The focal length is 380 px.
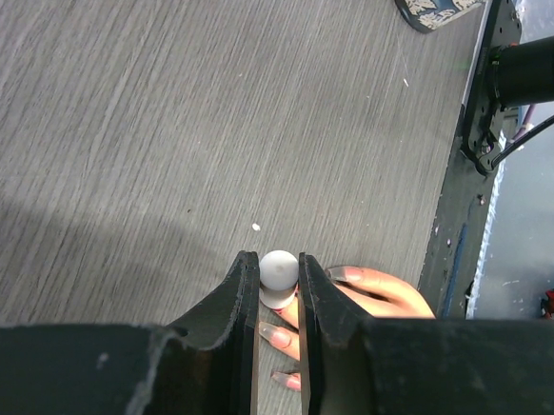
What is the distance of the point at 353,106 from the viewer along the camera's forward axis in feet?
0.859

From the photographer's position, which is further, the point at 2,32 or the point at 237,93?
the point at 237,93

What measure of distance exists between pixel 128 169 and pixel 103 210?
0.021 m

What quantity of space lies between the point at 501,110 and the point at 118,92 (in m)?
0.394

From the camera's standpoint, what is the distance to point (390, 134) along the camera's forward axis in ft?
0.957

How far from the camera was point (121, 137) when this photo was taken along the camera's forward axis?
0.533 ft

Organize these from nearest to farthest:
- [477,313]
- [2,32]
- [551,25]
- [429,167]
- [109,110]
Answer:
[2,32] → [109,110] → [429,167] → [477,313] → [551,25]

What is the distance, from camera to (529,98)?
14.51 inches

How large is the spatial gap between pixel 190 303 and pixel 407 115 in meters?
0.230

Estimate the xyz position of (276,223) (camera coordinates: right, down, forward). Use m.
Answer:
(0.000, 0.009, 0.220)

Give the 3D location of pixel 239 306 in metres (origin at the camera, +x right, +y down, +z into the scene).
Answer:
(-0.009, 0.024, 0.090)

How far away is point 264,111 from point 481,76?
0.946 ft

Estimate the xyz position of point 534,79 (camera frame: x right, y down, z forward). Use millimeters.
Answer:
(251, -125, 355)

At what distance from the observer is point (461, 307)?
0.379 m

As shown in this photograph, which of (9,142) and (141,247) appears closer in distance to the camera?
(9,142)

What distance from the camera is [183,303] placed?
183 millimetres

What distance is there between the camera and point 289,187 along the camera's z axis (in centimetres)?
22.6

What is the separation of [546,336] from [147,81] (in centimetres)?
17.3

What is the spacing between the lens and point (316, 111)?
0.782 ft

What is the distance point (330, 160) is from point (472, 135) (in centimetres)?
20.4

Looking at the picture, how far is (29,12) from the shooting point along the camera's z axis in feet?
0.460

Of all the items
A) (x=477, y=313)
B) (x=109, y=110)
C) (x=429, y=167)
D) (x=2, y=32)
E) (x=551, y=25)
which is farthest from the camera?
(x=551, y=25)

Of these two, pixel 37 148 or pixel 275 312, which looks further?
pixel 275 312
